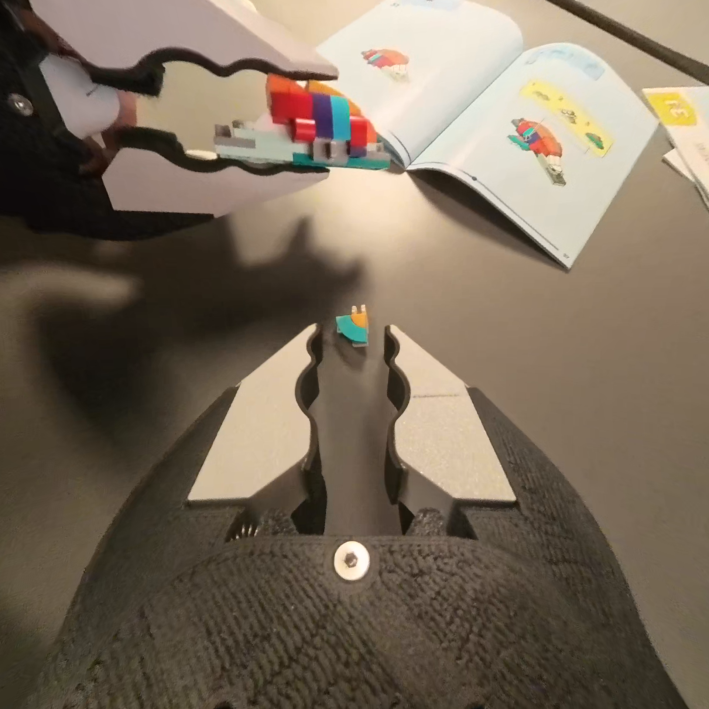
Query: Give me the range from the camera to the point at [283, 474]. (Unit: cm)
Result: About 6.8 centimetres.
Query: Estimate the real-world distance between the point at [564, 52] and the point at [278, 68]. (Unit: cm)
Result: About 24.6 centimetres.
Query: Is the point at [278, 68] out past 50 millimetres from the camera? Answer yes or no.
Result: Yes.
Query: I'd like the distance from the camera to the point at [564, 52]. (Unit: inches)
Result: About 8.8 inches.
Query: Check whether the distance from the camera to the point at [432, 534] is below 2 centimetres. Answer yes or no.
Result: No.
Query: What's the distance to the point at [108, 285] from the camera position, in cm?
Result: About 16.2 centimetres.
